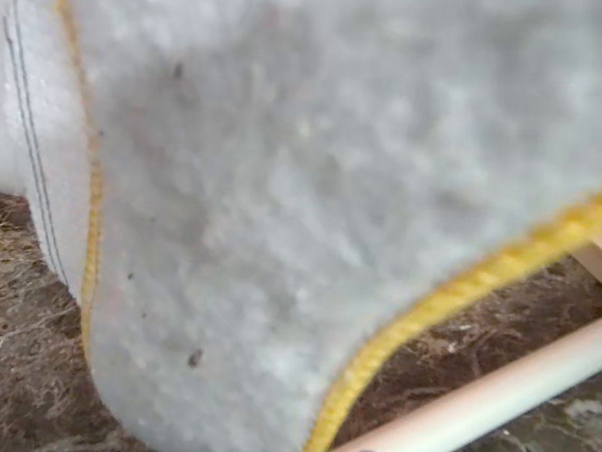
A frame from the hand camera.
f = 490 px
distance camera to point column 204, row 328 (centimeters): 7.9
point column 234, row 362 depth (from camera) (centimeters): 8.2
closest between point column 225, row 272 and point column 536, row 447: point column 225, row 272
lens-to-point column 186, row 391 distance (centimeters): 9.4
closer one (point column 586, row 443, point column 221, row 281): point column 221, row 281
